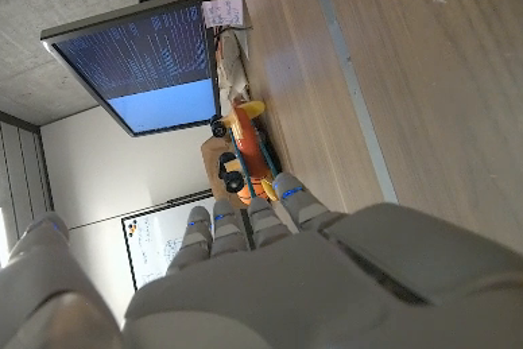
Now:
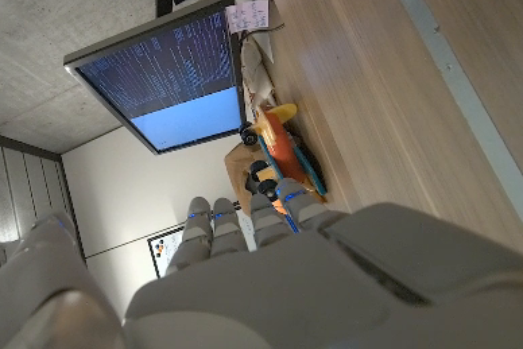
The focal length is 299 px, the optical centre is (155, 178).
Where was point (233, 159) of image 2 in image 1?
[210, 148]
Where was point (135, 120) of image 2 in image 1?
[112, 101]
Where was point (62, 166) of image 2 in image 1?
[40, 139]
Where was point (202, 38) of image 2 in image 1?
[179, 29]
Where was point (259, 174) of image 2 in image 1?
[227, 165]
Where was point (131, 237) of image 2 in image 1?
[106, 215]
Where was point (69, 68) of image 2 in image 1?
[46, 43]
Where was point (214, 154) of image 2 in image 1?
[190, 141]
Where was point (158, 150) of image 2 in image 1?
[135, 132]
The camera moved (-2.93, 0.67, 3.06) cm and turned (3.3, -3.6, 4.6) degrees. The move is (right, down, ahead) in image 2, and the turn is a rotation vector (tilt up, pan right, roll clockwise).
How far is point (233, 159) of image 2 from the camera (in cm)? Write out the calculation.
Same point in image 1: (210, 148)
Lens distortion: small
Corrected for the turn = (210, 148) rotated by (-3.3, 3.6, -4.6) degrees = (227, 160)
Disparity in x = 227 - 233 = -6 px, too small to triangulate
Estimated depth ≈ 162.0 cm
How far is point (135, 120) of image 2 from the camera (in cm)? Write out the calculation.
Same point in image 1: (112, 101)
Lens distortion: small, but non-square pixels can throw off triangulation
Estimated depth ≈ 92.9 cm
